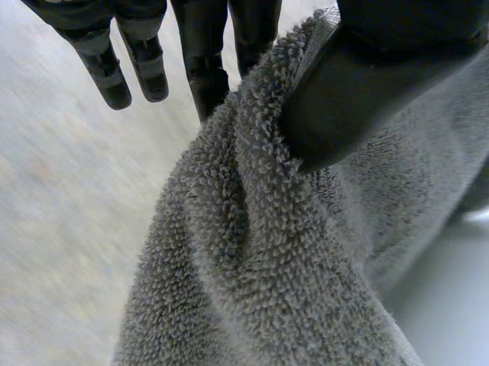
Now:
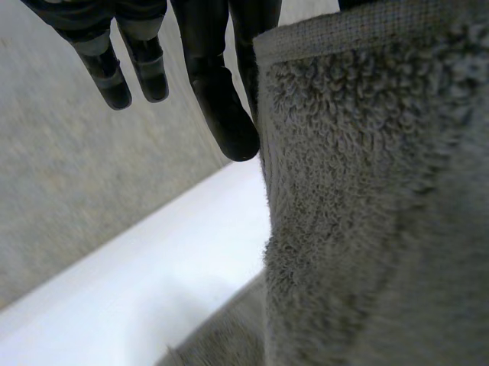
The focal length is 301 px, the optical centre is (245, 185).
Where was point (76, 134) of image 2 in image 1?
[109, 260]
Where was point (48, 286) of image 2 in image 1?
out of view
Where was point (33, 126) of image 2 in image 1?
[70, 257]
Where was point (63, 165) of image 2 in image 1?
[95, 292]
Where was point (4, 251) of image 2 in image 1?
out of view
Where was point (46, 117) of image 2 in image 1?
[82, 246]
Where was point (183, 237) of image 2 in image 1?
out of view
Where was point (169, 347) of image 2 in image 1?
out of view
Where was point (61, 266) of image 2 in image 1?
out of view
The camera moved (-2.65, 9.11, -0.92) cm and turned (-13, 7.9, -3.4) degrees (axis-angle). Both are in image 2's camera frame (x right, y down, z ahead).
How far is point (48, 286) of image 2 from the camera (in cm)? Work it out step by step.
In image 1: out of view, so can't triangulate
Depth: about 51.5 cm
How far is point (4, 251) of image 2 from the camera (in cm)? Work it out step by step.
In image 1: out of view, so can't triangulate
Depth: about 50.0 cm
